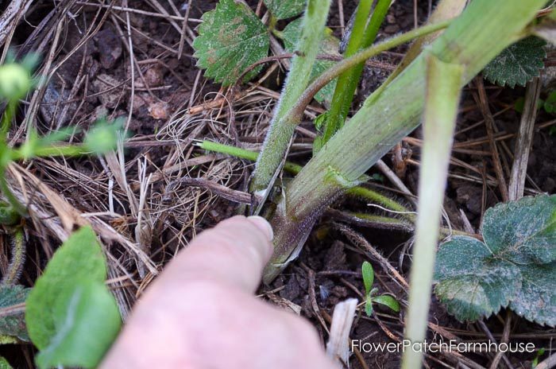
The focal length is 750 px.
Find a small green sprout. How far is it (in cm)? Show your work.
Pixel: (373, 292)
Edges: (361, 266), (395, 312)
Size in the image = sqrt((395 - 361)^2 + (312 - 266)^2) = 57 px
Actual size ≈ 2.1 cm
Distance from the camera = focal length * actual size / size in the image = 750 * 2.1 / 57 = 27.6 cm
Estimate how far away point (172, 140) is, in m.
0.302
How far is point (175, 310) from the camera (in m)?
0.184
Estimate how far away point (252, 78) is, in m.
0.321
